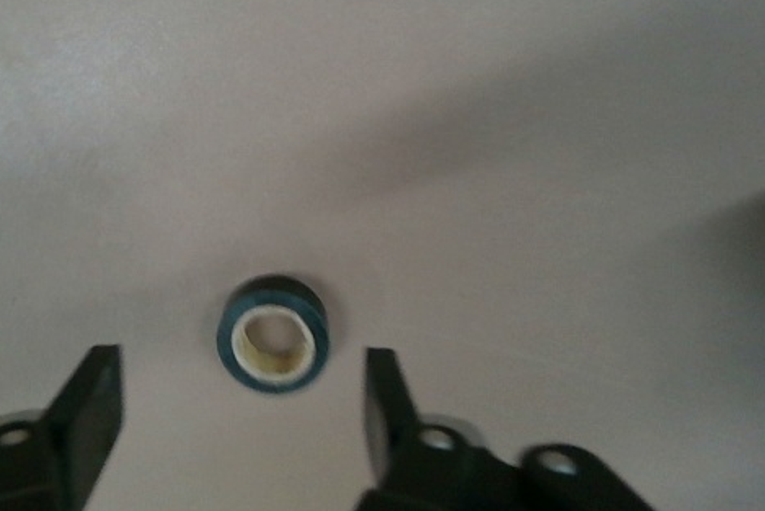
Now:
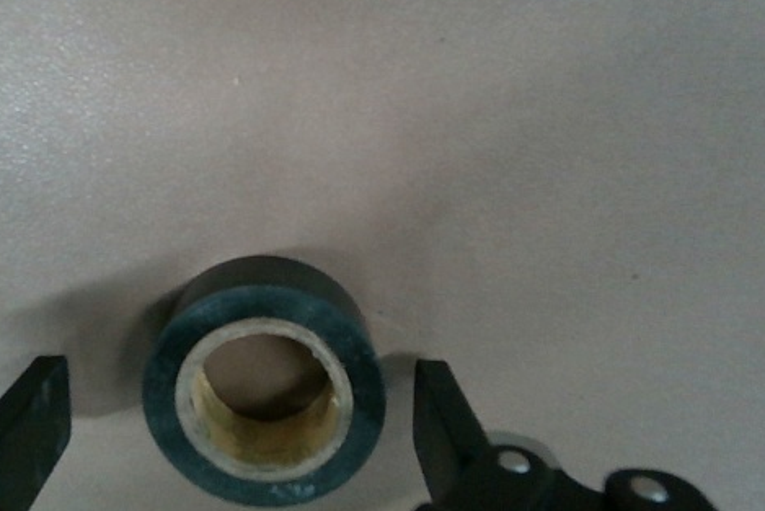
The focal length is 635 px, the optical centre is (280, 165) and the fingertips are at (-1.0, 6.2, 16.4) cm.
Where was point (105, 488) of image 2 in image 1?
[196, 381]
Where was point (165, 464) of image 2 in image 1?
[225, 371]
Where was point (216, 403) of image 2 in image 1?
[249, 344]
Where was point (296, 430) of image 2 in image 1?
[287, 358]
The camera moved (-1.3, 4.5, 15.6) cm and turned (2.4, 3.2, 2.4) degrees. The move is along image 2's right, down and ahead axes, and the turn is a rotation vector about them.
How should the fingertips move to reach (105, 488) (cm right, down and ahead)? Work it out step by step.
Same point in image 1: (196, 381)
Lens distortion: small
Without the rotation = (196, 381) rotated by (-2.4, -3.2, -2.4) degrees = (168, 417)
Parallax in y = 417 - 488 = -71 px
Pixels from centre = 417 - 165 = 252 px
Depth = (focal length * move down - pixels from centre * move ahead) / parallax = (635 * 4.5 - 252 * 15.6) / (-71) = (2857.5 - 3931.2) / (-71) = -1073.7 / (-71) = 15.1 cm
Right of the camera = (x - centre x) * depth / focal length = (105 - 280) * 15.1 / 635 = -4.2 cm
Down from the camera = (y - centre y) * depth / focal length = (488 - 165) * 15.1 / 635 = 7.7 cm
Offset = (right, down, depth) - fingertips = (-4.2, 7.7, 15.1) - (-1.0, 6.2, 16.4) = (-3.2, 1.5, -1.3) cm
Between the fingers? maybe
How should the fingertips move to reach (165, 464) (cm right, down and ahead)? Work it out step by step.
Same point in image 1: (225, 371)
Lens distortion: small
Without the rotation = (225, 371) rotated by (-2.4, -3.2, -2.4) degrees = (197, 405)
Parallax in y = 405 - 464 = -59 px
Pixels from centre = 405 - 165 = 240 px
Depth = (focal length * move down - pixels from centre * move ahead) / parallax = (635 * 4.5 - 240 * 15.6) / (-59) = (2857.5 - 3744) / (-59) = -886.5 / (-59) = 15.0 cm
Right of the camera = (x - centre x) * depth / focal length = (165 - 280) * 15.0 / 635 = -2.7 cm
Down from the camera = (y - centre y) * depth / focal length = (464 - 165) * 15.0 / 635 = 7.1 cm
Offset = (right, down, depth) - fingertips = (-2.7, 7.1, 15.0) - (-1.0, 6.2, 16.4) = (-1.7, 0.9, -1.4) cm
Between the fingers? yes
